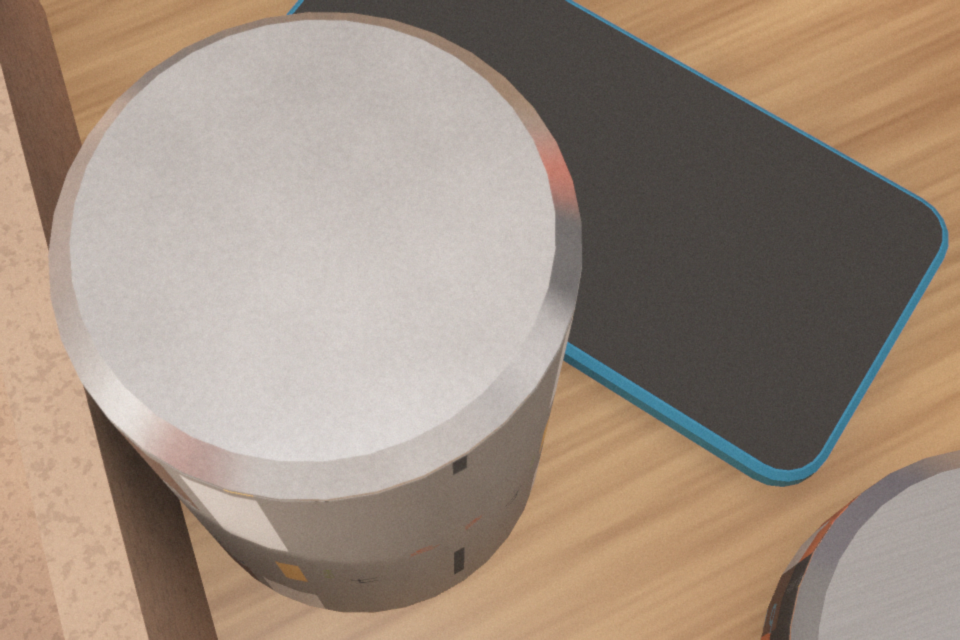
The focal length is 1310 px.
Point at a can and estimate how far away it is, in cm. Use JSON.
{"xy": [326, 298], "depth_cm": 17.4}
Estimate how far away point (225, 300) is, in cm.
17.4
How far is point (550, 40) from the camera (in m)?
0.31
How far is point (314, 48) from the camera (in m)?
0.19
